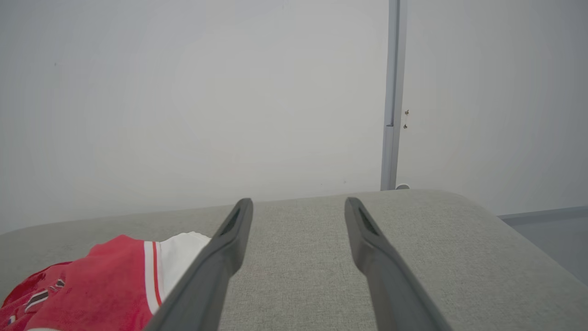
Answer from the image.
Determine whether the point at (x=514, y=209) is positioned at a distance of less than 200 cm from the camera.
yes
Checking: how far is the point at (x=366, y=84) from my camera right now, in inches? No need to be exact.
22 in or so.
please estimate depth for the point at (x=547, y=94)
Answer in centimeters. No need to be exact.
65 cm, roughly.
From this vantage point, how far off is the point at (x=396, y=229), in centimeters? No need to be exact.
Somewhere near 36 cm.
